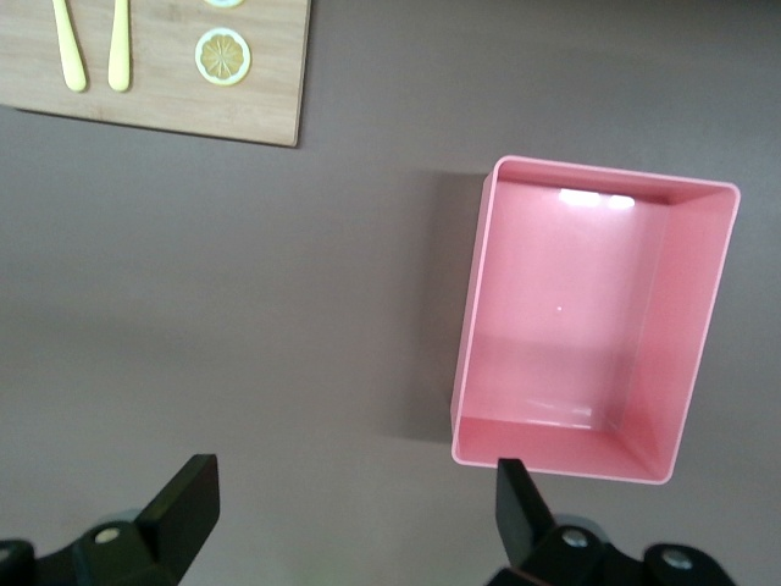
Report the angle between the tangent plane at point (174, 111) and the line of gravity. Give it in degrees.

88

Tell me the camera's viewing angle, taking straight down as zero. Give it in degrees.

10

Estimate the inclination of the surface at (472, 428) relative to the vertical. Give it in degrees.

4

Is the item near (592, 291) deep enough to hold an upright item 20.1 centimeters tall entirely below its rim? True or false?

false

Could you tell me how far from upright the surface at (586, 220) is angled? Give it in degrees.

90

